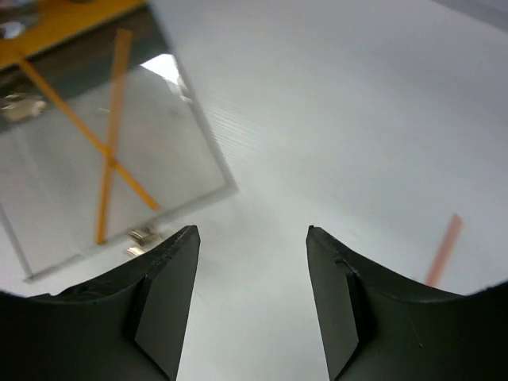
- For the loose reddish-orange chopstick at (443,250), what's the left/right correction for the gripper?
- 21.3 cm right, approximately.
